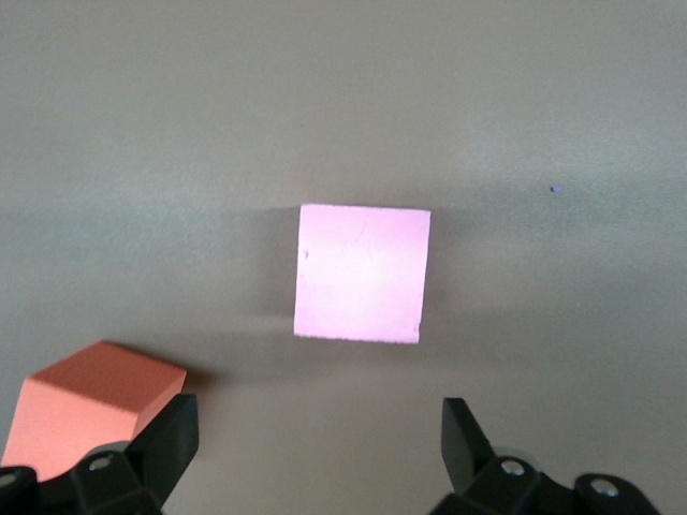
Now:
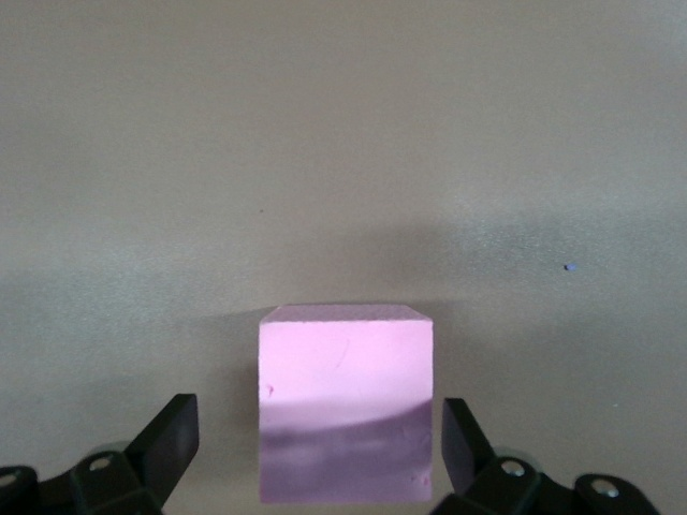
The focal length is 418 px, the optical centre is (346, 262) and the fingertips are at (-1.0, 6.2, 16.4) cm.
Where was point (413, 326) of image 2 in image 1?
[416, 214]
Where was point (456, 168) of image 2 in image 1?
[467, 98]
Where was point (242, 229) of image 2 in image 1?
[284, 140]
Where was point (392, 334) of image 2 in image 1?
[399, 219]
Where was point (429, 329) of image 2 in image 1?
[428, 218]
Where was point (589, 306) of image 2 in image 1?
[568, 222]
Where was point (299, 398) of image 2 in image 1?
[326, 261]
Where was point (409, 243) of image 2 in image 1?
[421, 159]
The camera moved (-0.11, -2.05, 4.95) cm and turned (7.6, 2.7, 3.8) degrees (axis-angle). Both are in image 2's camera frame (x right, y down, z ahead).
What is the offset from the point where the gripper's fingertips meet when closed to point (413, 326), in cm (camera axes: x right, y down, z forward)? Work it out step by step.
Match in image 1: (416, 214)
Lens distortion: small
With the camera's turn undone = (416, 214) rotated by (-7.6, -2.7, -3.8) degrees = (394, 266)
Disparity in y = 266 − 326 = -60 px
Pixels from centre = 266 − 262 = 4 px
Depth = (focal length × move down − pixels from centre × move ahead) / disparity = (418 × (-2.05) − 4 × 4.95) / (-60) = (-856.9 − 19.8) / (-60) = -876.7 / (-60) = 14.6 cm
Right of the camera = (x − centre x) × depth / focal length = (413 − 346) × 14.6 / 418 = 2.3 cm
Down from the camera = (y − centre y) × depth / focal length = (326 − 262) × 14.6 / 418 = 2.2 cm
From the fingertips = (right, down, depth) − fingertips = (2.3, 2.2, 14.6) − (-1.0, 6.2, 16.4) = (3.3, -4.0, -1.8) cm
If I closed now, would that point be between the fingertips? no
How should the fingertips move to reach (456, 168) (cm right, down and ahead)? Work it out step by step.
Match in image 1: (467, 98)
Lens distortion: small
With the camera's turn undone = (467, 98) rotated by (-7.6, -2.7, -3.8) degrees = (433, 154)
Disparity in x = 433 − 456 = -23 px
Pixels from centre = 433 − 346 = 87 px
Depth = (focal length × move right − pixels from centre × move ahead) / disparity = (418 × (-0.11) − 87 × 4.95) / (-23) = (-45.98 − 430.65) / (-23) = -476.63 / (-23) = 20.7 cm
Right of the camera = (x − centre x) × depth / focal length = (456 − 346) × 20.7 / 418 = 5.4 cm
Down from the camera = (y − centre y) × depth / focal length = (168 − 262) × 20.7 / 418 = -4.7 cm
From the fingertips = (right, down, depth) − fingertips = (5.4, -4.7, 20.7) − (-1.0, 6.2, 16.4) = (6.4, -10.9, 4.3) cm
If I closed now, would that point be between the fingertips? no
